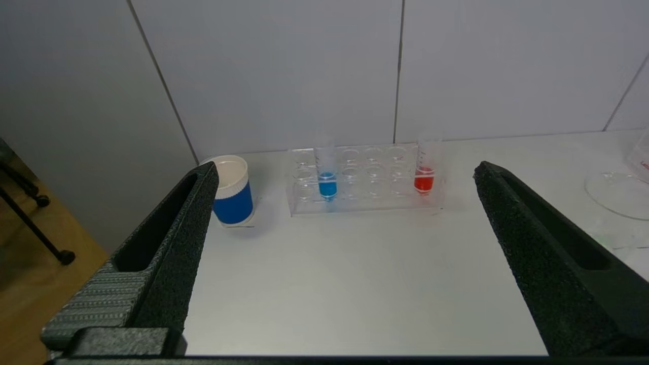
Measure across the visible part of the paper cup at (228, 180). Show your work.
Real span ≈ 10.9 cm
Edge pixels: (223, 155), (238, 224)
Span in pixels = √((238 − 223)² + (224 − 155)²) = 71 px
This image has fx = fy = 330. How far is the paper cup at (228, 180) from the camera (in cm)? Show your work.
Distance = focal length × real span / span in pixels = 330 × 10.9 / 71 = 50.7 cm
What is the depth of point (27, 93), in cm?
61.9
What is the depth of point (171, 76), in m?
0.566
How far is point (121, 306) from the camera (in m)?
0.065
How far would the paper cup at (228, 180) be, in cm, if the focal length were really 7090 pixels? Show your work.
Distance = focal length × real span / span in pixels = 7090 × 10.9 / 71 = 1088.5 cm
